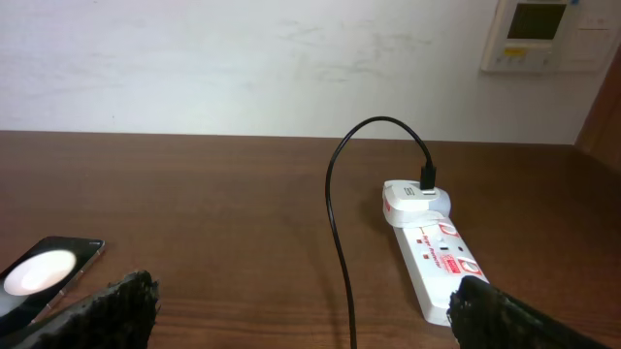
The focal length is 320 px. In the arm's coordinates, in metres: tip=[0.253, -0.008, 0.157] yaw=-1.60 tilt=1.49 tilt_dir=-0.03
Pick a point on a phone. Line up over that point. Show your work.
Phone: pixel (37, 279)
Going straight down, the gripper lands: below the image
Offset right in the image: about -0.254 m
Offset up in the image: about 0.142 m
Image right, in the arm's axes = (cos(yaw), sin(yaw)) = (cos(-1.60), sin(-1.60)) = (-0.029, -1.000)
Image up, in the arm's axes = (-sin(yaw), cos(yaw)) = (1.000, -0.029)
Move = offset right * image right + offset up * image up = -0.254 * (-0.029, -1.000) + 0.142 * (1.000, -0.029) = (0.149, 0.250) m
Target = tip + move = (0.253, -0.008) + (0.149, 0.250) = (0.402, 0.242) m
Length of the move = sqrt(0.149^2 + 0.250^2) = 0.291 m
Lined up to begin with (within 0.02 m)? 0.291 >= 0.02, so no
